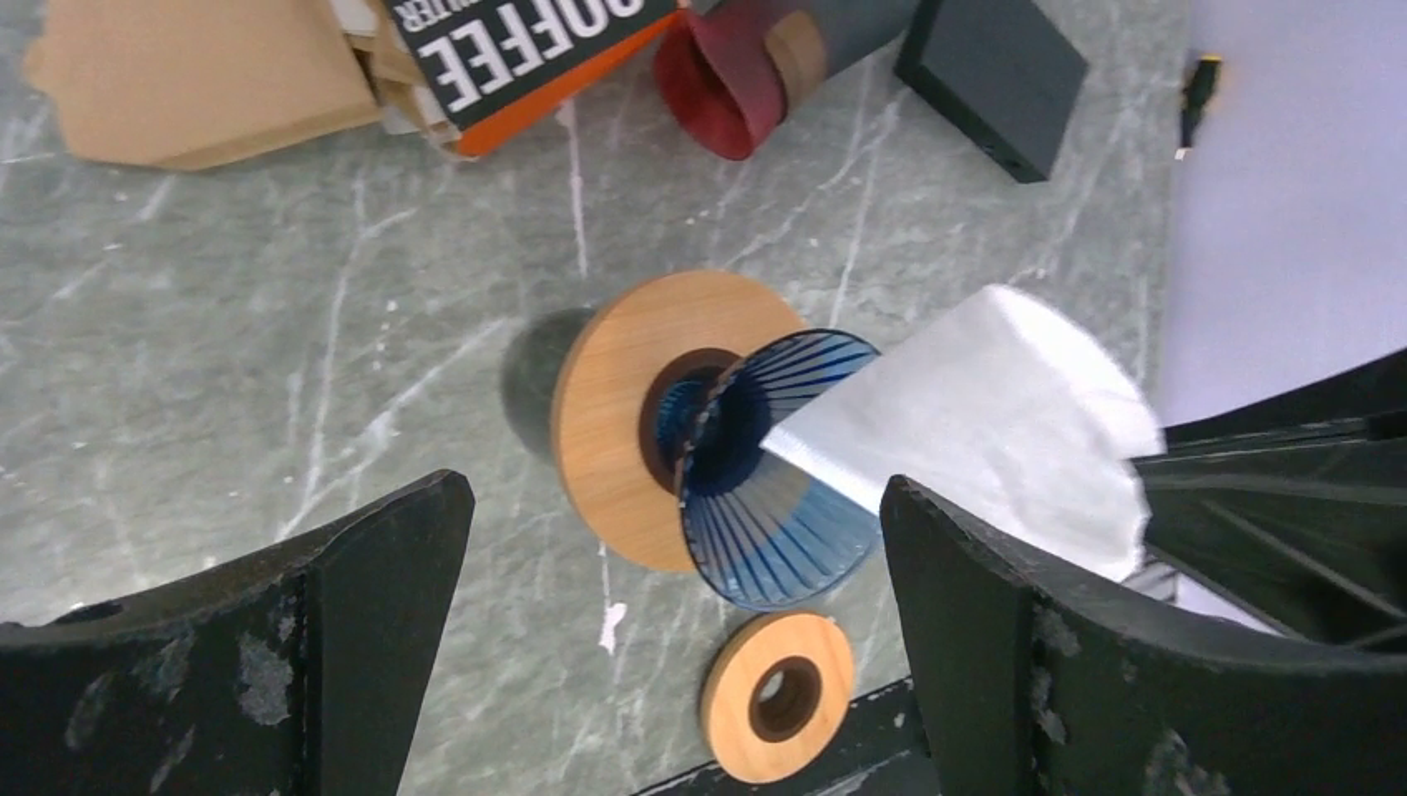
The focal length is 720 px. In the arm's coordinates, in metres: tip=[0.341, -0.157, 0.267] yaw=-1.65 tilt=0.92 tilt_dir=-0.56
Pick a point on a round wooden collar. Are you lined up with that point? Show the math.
Round wooden collar: at (769, 730)
Where the gripper would land if lowered vertically: (431, 390)
Error right in the picture ~ 0.207 m
Error up in the picture ~ -0.236 m
Picture right, in the arm's axes = (cos(yaw), sin(yaw)) = (cos(-1.65), sin(-1.65)) = (-0.079, -0.997)
Picture up, in the arm's axes = (-sin(yaw), cos(yaw)) = (0.997, -0.079)
Move = error right * picture right + error up * picture up = 0.207 * (-0.079, -0.997) + (-0.236) * (0.997, -0.079) = (-0.252, -0.188) m
New position = tip + move = (0.341, -0.157) + (-0.252, -0.188) = (0.089, -0.345) m
Length of the move = sqrt((-0.252)**2 + (-0.188)**2) = 0.314 m
Lined up (within 0.02 m)? 0.314 >= 0.02, so no
